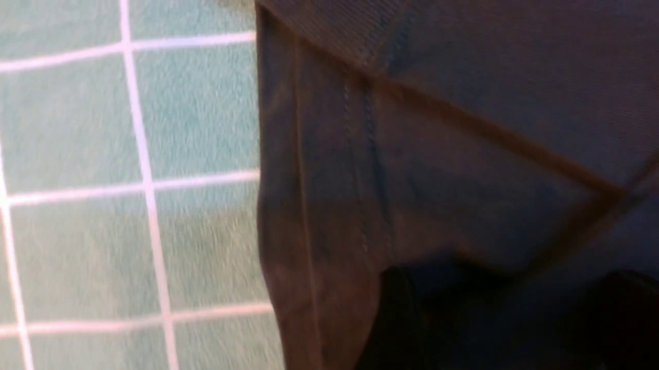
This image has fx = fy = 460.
camera depth of the stitched hem at (360,169):
0.129 metres
straight-line distance the stitched hem at (360,169) to point (180,87):
0.057 metres
dist point (599,131) to point (443,232):
0.048 metres
point (34,312) distance from viewpoint:
0.142 metres
point (398,122) camera depth:
0.129 metres
